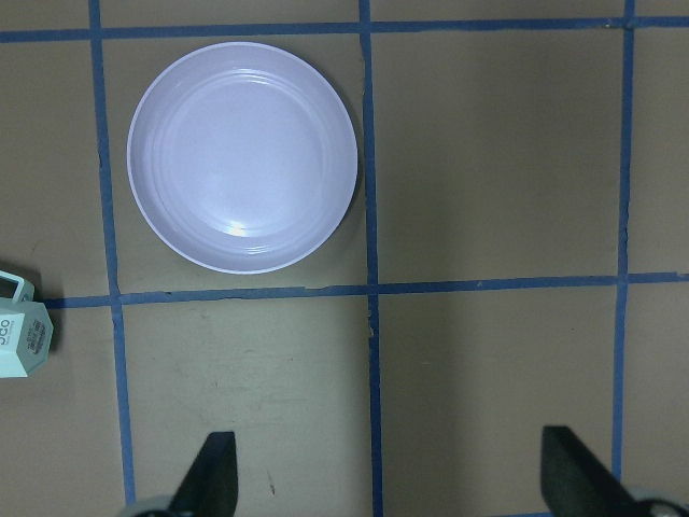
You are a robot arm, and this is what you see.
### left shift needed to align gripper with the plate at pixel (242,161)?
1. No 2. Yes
2

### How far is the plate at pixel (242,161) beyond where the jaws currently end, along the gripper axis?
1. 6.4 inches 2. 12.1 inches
2

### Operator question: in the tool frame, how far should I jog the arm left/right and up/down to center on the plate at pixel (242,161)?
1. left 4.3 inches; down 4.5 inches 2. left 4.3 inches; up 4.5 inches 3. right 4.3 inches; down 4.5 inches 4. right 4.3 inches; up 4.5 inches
2

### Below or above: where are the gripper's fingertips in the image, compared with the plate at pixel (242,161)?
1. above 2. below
2

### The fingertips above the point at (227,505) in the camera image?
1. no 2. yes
2

